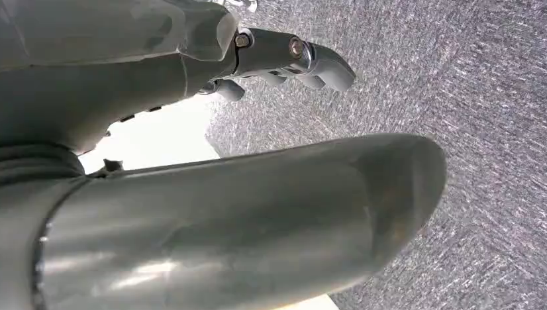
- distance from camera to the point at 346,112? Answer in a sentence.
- In this image, the depth of the point at 346,112 is roughly 76.2 centimeters.
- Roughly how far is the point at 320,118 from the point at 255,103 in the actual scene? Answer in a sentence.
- The real-world distance between the point at 320,118 and the point at 255,103 is approximately 33.4 centimeters.
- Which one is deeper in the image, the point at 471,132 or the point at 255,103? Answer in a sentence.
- Comparing the point at 471,132 and the point at 255,103, the more distant object is the point at 255,103.
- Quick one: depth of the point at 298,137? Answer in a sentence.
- The z-distance from the camera to the point at 298,137 is 94.7 centimeters.
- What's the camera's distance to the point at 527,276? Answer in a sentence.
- The range from the camera to the point at 527,276 is 52.0 centimeters.
